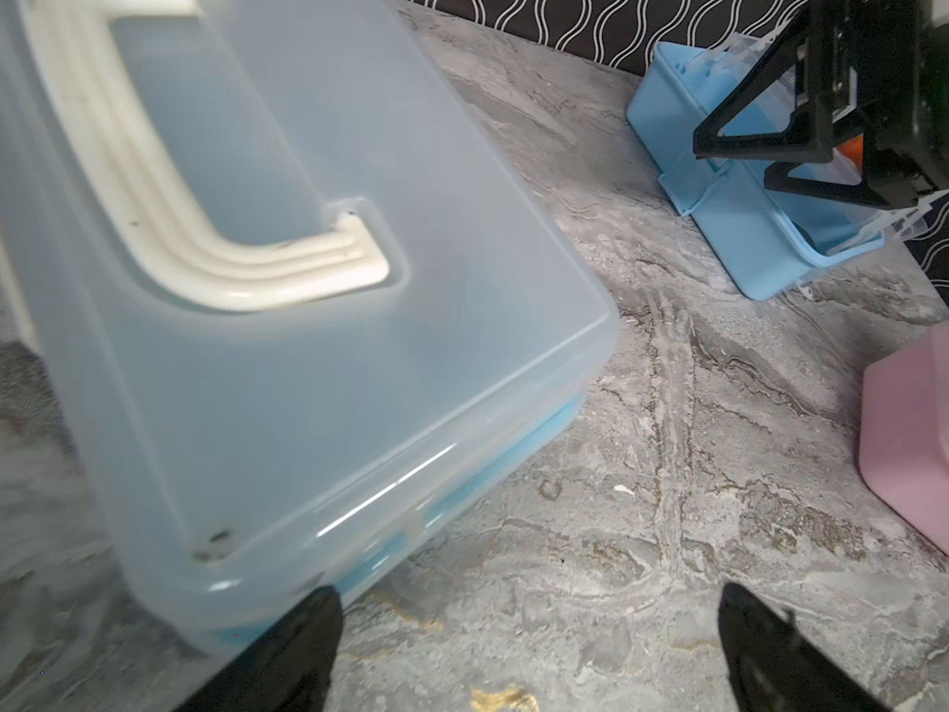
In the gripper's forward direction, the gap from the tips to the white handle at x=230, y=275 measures 3.0 centimeters.
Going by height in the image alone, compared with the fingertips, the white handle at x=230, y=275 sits higher.
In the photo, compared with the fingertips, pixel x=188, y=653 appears lower.
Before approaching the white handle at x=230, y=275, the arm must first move 7.3 centimeters to the left and 5.7 centimeters up.
